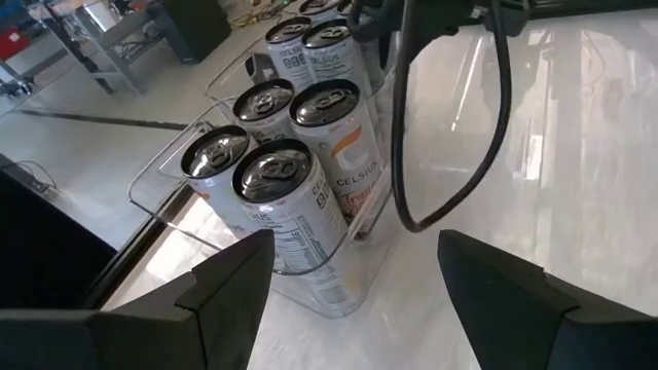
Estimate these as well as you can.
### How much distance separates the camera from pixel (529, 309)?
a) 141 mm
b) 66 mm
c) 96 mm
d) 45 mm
b)

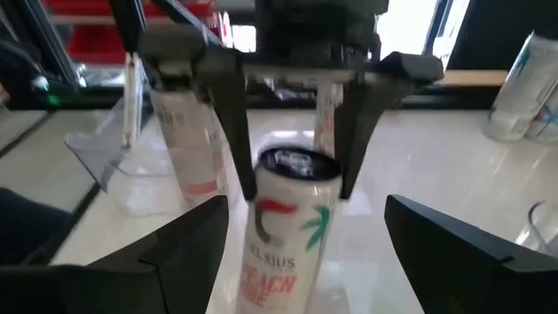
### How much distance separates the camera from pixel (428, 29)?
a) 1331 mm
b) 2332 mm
b)

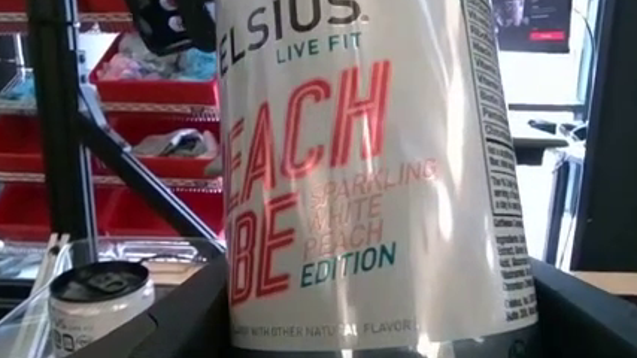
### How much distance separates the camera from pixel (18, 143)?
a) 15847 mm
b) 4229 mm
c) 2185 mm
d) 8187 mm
c)

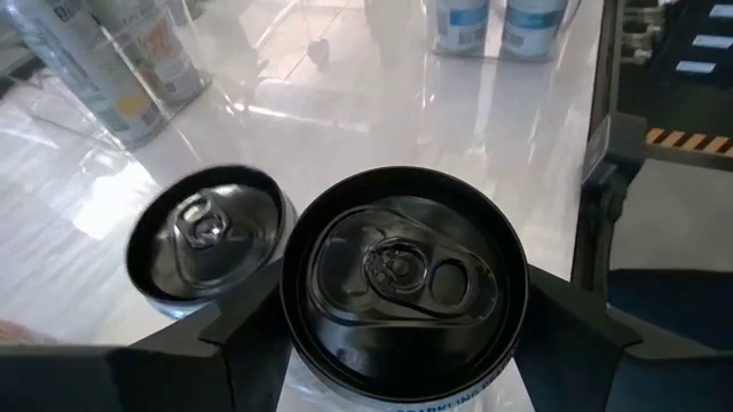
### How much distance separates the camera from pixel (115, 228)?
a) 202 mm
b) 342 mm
b)

